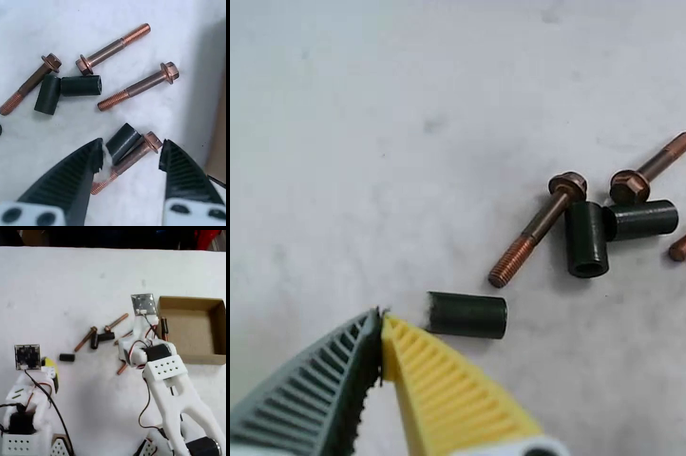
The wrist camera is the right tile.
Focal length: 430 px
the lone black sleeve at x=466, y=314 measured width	17mm
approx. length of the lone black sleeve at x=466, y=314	33mm
